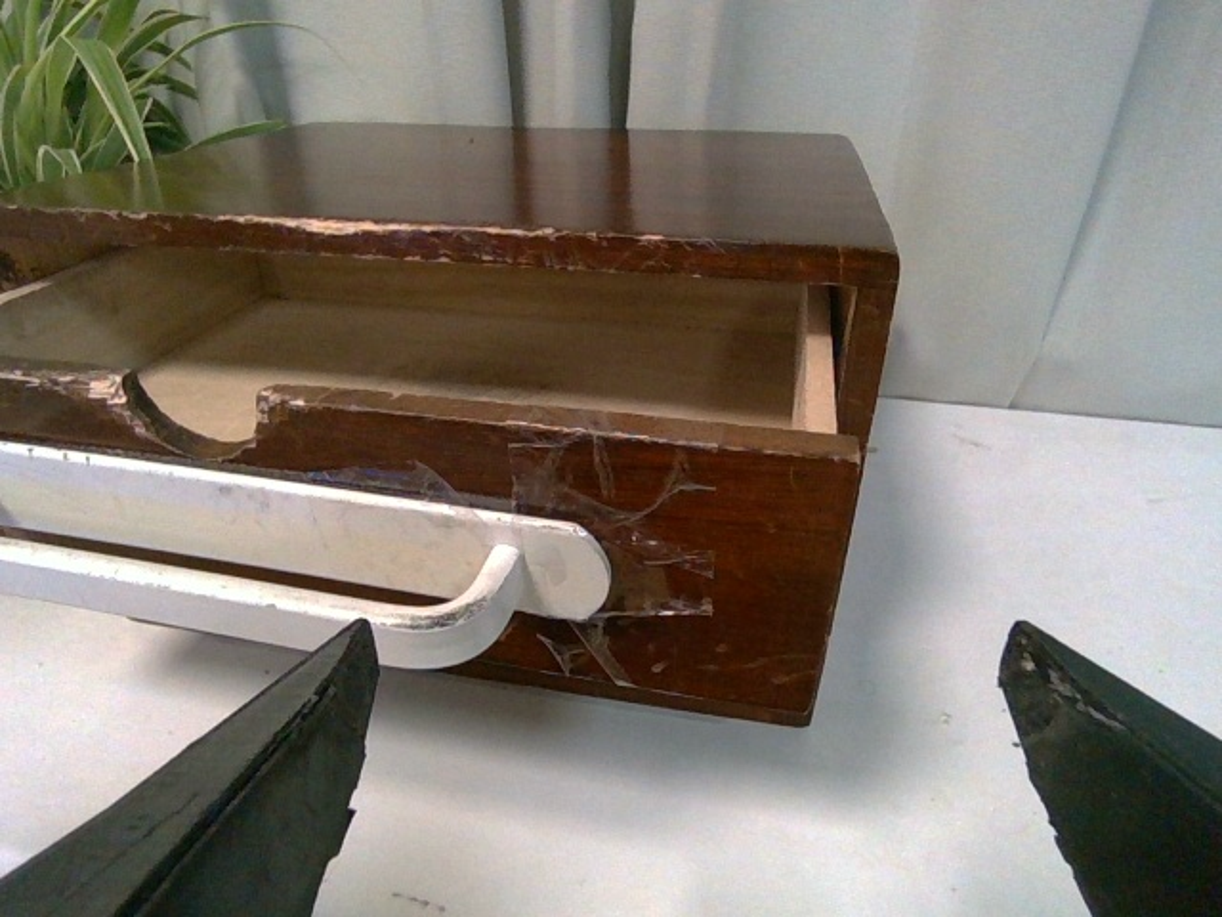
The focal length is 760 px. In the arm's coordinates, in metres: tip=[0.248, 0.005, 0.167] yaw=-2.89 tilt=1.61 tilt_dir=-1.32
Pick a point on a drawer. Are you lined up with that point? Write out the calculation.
Drawer: at (747, 545)
Going straight down, the gripper lands: below the picture
Offset right in the picture ≈ 0.021 m
Offset up in the picture ≈ 0.065 m
Picture right, in the arm's axes = (cos(yaw), sin(yaw)) = (cos(-2.89), sin(-2.89)) = (-0.969, -0.249)
Picture up, in the arm's axes = (-sin(yaw), cos(yaw)) = (0.249, -0.969)
Move = offset right · picture right + offset up · picture up = 0.021 · (-0.969, -0.249) + 0.065 · (0.249, -0.969) = (-0.004, -0.068) m
New position = tip + move = (0.248, 0.005) + (-0.004, -0.068) = (0.244, -0.063) m
Distance to move = √((-0.004)² + (-0.068)²) = 0.068 m
Lined up (within 0.02 m)? 0.068 ≥ 0.02, so no
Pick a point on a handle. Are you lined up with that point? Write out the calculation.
Handle: at (306, 553)
Going straight down, the gripper lands: below the picture
Offset right in the picture ≈ -0.089 m
Offset up in the picture ≈ 0.085 m
Picture right, in the arm's axes = (cos(yaw), sin(yaw)) = (cos(-2.89), sin(-2.89)) = (-0.969, -0.249)
Picture up, in the arm's axes = (-sin(yaw), cos(yaw)) = (0.249, -0.969)
Move = offset right · picture right + offset up · picture up = -0.089 · (-0.969, -0.249) + 0.085 · (0.249, -0.969) = (0.107, -0.060) m
New position = tip + move = (0.248, 0.005) + (0.107, -0.060) = (0.355, -0.055) m
Distance to move = √(0.107² + (-0.060)²) = 0.123 m
Lined up (within 0.02 m)? 0.123 ≥ 0.02, so no
